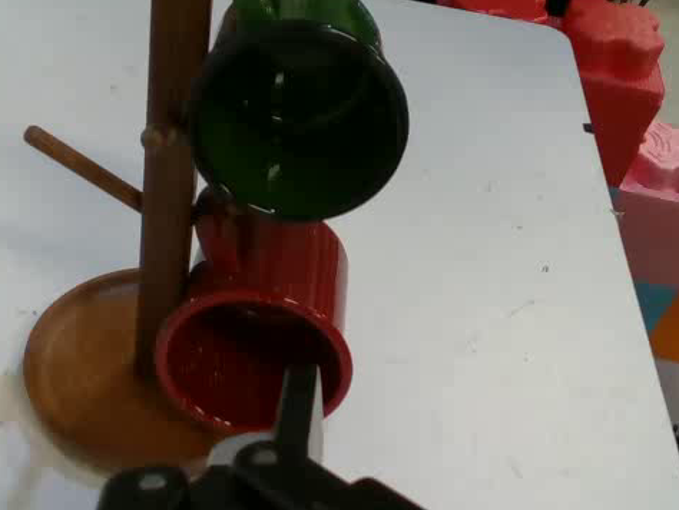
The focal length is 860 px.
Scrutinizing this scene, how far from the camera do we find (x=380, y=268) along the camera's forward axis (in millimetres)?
629

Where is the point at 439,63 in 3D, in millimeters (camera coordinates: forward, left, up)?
(858, -99, 191)

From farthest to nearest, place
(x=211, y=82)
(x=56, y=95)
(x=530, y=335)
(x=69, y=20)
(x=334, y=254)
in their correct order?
1. (x=69, y=20)
2. (x=56, y=95)
3. (x=530, y=335)
4. (x=334, y=254)
5. (x=211, y=82)

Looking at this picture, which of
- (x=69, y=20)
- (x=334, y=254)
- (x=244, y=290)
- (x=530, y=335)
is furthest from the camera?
(x=69, y=20)

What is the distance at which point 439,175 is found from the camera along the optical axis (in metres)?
0.722

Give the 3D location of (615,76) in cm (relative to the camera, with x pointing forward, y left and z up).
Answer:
(107.9, -34.4, 22.3)

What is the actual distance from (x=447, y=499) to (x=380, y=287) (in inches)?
6.60

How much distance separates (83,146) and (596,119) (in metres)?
0.696

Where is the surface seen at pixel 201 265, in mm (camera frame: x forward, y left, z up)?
(454, 72, -6)

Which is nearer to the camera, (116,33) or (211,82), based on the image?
(211,82)

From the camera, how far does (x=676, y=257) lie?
4.084ft

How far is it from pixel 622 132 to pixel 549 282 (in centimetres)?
55.4

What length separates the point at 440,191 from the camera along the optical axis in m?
0.708

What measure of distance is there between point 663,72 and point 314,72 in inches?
75.48

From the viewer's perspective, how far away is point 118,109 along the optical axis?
714 millimetres

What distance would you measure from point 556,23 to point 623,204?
0.861 feet

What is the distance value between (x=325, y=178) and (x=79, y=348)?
0.209m

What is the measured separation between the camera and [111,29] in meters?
0.801

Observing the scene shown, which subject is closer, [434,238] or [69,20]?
[434,238]

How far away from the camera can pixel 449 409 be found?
0.546 metres

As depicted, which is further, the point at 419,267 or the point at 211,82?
the point at 419,267

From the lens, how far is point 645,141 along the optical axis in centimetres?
120.7

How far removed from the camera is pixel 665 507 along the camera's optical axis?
1.702 ft
